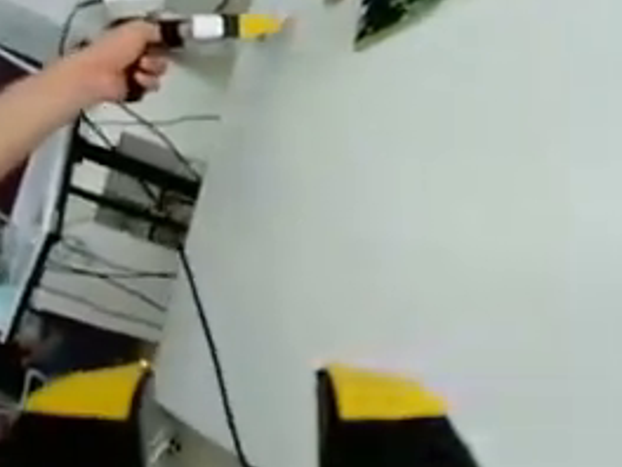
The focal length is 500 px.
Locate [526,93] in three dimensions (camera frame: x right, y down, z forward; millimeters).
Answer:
(122, -72, 248)

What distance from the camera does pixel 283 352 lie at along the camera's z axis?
36.2 centimetres

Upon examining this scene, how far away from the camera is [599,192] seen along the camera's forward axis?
0.200 meters

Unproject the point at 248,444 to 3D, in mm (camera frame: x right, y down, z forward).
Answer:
(-42, 164, 355)

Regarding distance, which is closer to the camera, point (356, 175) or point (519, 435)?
point (519, 435)

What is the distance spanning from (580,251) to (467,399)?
0.088m

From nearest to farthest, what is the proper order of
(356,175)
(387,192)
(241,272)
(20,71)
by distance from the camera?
(387,192) < (356,175) < (241,272) < (20,71)

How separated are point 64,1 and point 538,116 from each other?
465.5 cm

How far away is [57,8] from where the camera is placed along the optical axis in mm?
3694

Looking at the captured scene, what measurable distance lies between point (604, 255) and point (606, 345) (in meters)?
0.039

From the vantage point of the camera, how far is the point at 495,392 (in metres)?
0.216

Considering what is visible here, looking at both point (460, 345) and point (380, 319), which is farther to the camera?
point (380, 319)

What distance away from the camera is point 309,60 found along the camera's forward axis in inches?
18.56

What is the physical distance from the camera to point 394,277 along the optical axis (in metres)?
0.298

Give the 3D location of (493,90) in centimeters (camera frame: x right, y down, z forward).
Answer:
(11.0, -7.9, 27.0)

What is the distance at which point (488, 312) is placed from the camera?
0.235 meters

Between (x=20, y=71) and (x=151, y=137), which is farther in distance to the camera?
(x=151, y=137)

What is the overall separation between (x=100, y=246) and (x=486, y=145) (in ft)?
5.806

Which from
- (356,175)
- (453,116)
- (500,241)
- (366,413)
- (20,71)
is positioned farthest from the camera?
(20,71)

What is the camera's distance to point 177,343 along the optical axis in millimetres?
516

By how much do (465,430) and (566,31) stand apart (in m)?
0.211

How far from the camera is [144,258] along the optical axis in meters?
1.879

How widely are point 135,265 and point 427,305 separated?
175.6 centimetres
